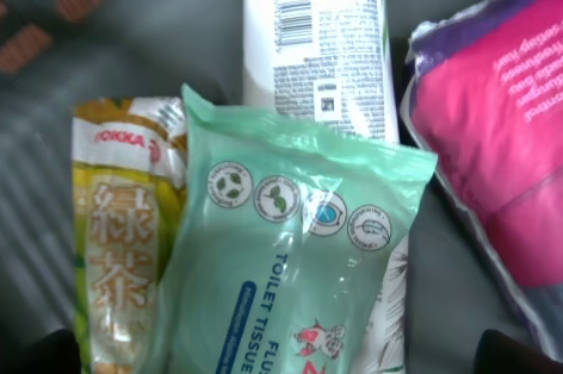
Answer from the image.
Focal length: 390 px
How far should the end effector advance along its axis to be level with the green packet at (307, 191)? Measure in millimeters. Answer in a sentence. Counting only the direction the gripper points, the green packet at (307, 191) is ahead of the jaw tips by 41 millimeters.
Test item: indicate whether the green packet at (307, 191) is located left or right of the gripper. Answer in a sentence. In the photo, the green packet at (307, 191) is found to the right of the gripper.
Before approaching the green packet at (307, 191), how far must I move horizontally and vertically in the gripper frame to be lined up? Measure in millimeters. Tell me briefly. You'd move 12 millimeters right and 26 millimeters up.
